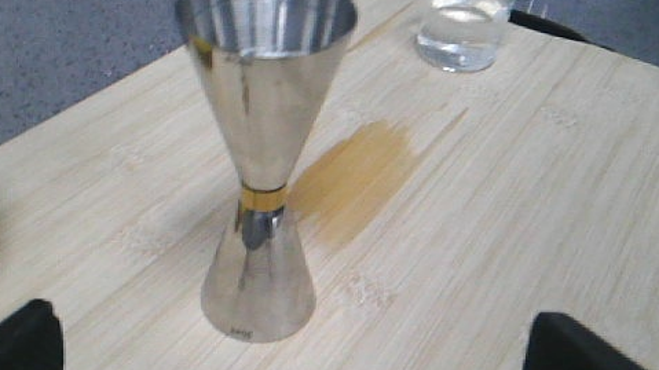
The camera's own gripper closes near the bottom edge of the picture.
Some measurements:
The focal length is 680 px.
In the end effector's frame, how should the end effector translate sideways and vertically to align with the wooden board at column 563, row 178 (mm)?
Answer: 122 mm right / 43 mm down
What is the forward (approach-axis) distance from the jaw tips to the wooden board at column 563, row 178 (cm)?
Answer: 18.7 cm
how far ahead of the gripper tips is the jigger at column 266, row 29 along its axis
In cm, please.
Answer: 9.1 cm
